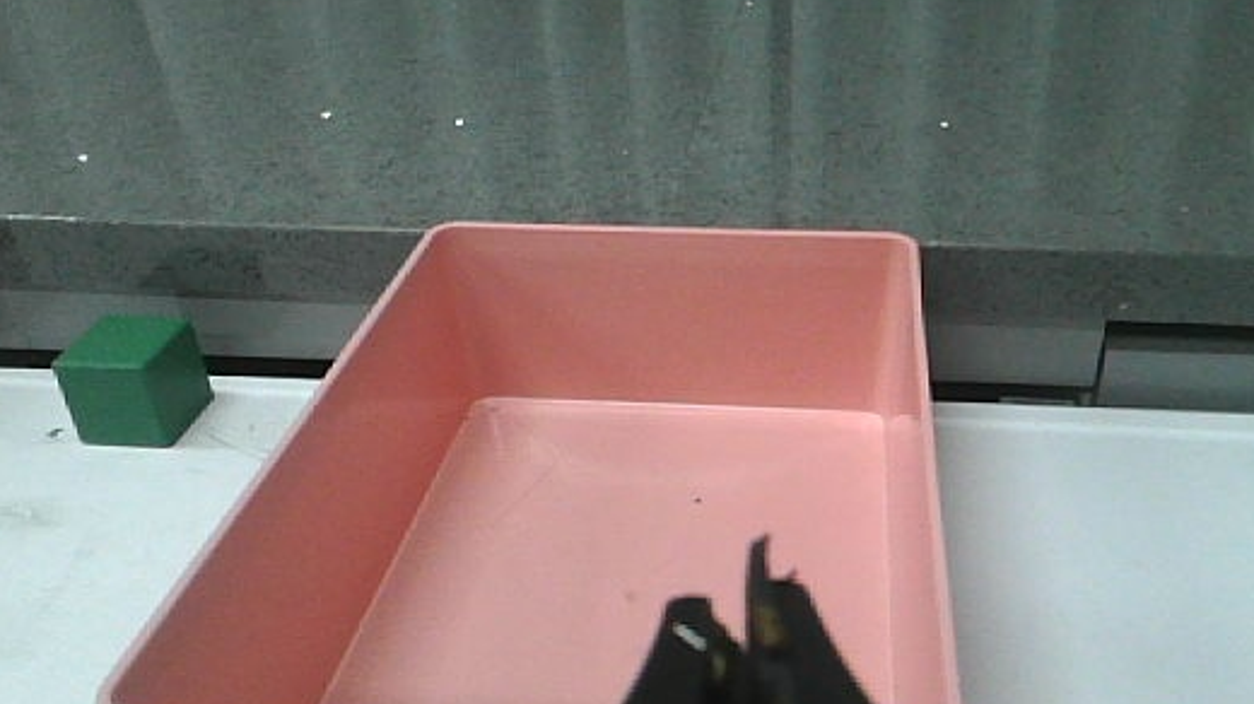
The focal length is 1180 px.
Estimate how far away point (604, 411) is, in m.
0.62
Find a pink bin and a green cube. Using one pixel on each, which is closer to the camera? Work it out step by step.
Pink bin: pixel (391, 534), depth ≈ 52.1 cm
Green cube: pixel (131, 379), depth ≈ 58.5 cm
Compare the depths: 52.1 < 58.5
Closer: pink bin
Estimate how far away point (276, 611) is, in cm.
42.1
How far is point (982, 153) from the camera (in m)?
0.68
